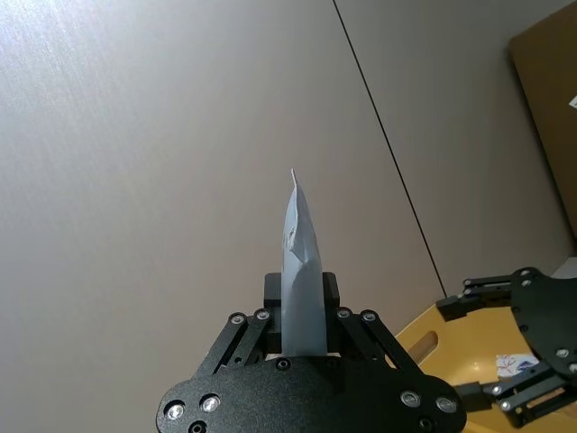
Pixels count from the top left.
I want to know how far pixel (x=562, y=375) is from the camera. 193mm, roughly.
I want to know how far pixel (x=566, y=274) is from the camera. 763mm, roughly.
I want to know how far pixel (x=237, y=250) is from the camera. 426mm, roughly.
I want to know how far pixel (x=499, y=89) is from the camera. 743mm, roughly.
